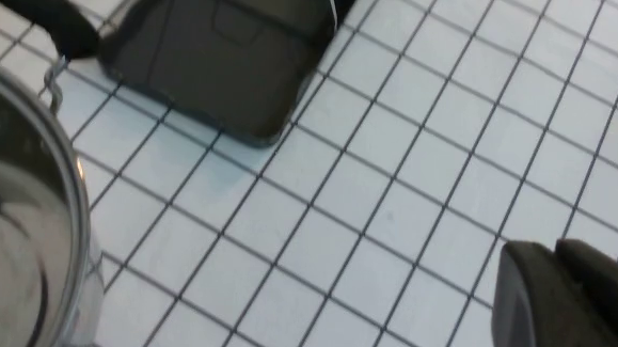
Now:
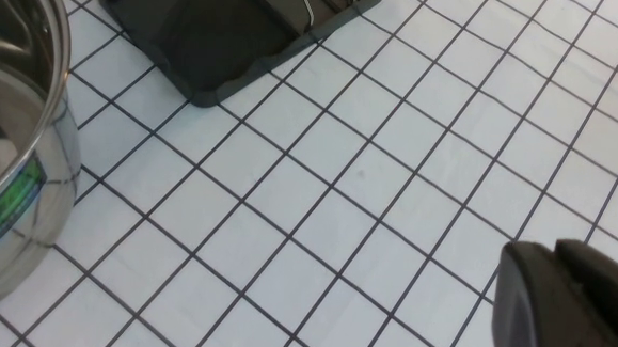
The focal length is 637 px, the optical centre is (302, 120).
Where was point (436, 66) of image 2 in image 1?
[450, 84]
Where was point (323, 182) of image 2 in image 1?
[353, 231]
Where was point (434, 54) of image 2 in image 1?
[447, 71]
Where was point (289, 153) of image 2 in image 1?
[314, 204]
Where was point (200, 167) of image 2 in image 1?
[224, 233]
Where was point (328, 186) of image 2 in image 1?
[358, 235]
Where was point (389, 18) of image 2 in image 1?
[394, 36]
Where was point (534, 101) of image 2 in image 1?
[554, 110]
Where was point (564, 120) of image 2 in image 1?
[586, 125]
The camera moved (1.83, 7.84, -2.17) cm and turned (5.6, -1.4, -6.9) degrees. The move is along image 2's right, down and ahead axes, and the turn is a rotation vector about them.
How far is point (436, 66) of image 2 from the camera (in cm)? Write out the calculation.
In image 1: (450, 84)
Lens distortion: small
Without the rotation = (450, 84) rotated by (-5.6, 1.4, 6.9) degrees = (466, 165)
Disparity in y = 165 - 66 = 99 px
Pixels from centre = 165 - 120 = 45 px
Depth = (focal length * move down - pixels from centre * move ahead) / disparity = (637 * 7.84 - 45 * (-2.17)) / 99 = (4994.08 - (-97.65)) / 99 = 5091.73 / 99 = 51.4 cm
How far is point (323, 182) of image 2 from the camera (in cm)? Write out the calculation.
In image 1: (353, 231)
Lens distortion: small
Without the rotation = (353, 231) rotated by (-5.6, 1.4, 6.9) degrees = (352, 303)
Disparity in y = 303 - 182 = 121 px
Pixels from centre = 303 - 120 = 183 px
Depth = (focal length * move down - pixels from centre * move ahead) / disparity = (637 * 7.84 - 183 * (-2.17)) / 121 = (4994.08 - (-397.11)) / 121 = 5391.19 / 121 = 44.6 cm
